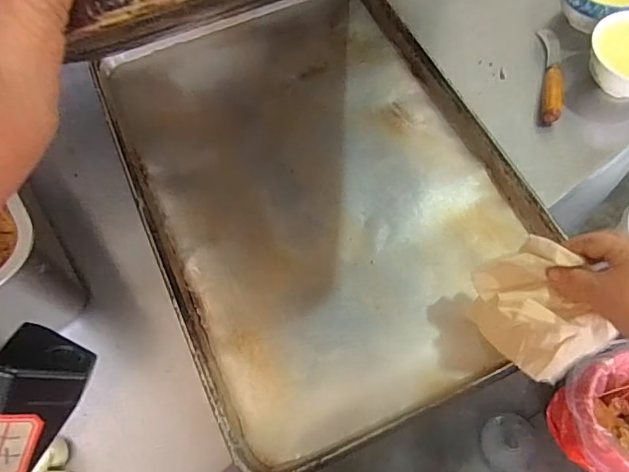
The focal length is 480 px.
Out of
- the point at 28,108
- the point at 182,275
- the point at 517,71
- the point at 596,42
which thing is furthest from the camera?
the point at 517,71

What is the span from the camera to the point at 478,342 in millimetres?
481

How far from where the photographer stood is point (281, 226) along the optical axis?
565mm

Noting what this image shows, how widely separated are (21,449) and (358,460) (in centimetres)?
116.1

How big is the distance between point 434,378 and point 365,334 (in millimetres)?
83

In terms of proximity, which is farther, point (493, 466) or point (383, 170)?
point (493, 466)

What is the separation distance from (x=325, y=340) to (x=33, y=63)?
0.395 meters

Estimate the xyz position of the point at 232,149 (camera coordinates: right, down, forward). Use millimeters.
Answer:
(-103, -106, 633)

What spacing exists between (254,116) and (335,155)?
131 mm

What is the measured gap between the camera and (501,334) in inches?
17.84

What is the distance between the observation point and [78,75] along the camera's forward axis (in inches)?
26.26

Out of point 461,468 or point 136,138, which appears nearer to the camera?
point 136,138

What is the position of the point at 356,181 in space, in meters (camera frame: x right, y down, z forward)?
(0.052, -0.062, 0.581)

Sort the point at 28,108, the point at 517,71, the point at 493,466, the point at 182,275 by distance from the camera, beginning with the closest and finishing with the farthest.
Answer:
the point at 28,108 → the point at 182,275 → the point at 517,71 → the point at 493,466

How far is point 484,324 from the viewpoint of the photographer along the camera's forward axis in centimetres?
46.7

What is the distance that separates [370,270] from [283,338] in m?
0.122

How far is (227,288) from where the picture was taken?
531mm

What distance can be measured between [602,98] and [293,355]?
0.590 m

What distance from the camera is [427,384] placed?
18.07 inches

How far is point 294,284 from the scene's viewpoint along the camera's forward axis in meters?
0.529

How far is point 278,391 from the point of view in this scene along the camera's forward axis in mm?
469

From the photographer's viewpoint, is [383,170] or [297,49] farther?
[297,49]

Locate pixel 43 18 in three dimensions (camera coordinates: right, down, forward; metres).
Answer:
(-0.073, -0.058, 0.141)
